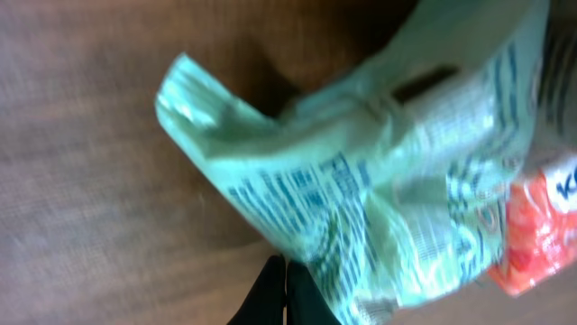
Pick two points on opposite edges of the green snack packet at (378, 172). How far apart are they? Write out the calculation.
True span ≈ 7.6 cm
Edges: (355, 69), (410, 306)
Span in the image = √((410 - 355)² + (306 - 69)²) = 243 px
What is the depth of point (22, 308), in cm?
8.9
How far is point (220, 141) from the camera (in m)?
0.07
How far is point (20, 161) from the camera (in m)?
0.07
